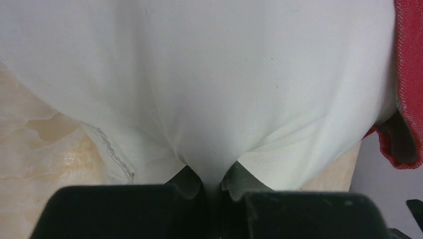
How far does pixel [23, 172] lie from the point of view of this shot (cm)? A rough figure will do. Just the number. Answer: 22
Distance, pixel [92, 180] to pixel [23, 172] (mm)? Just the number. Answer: 65
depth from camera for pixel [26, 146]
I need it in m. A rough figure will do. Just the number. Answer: 0.22
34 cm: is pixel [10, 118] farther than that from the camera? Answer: nope
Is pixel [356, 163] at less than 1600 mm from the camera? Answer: yep
